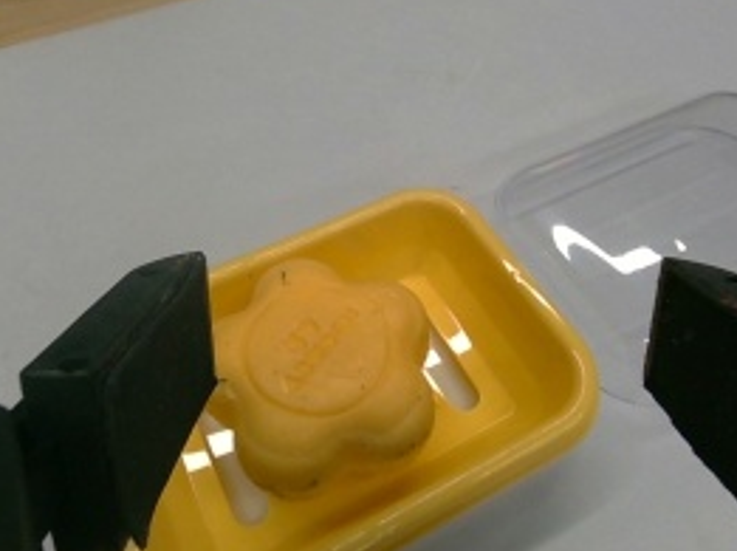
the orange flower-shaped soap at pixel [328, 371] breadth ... 0.056 metres.
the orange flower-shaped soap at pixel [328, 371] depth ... 0.152 metres.
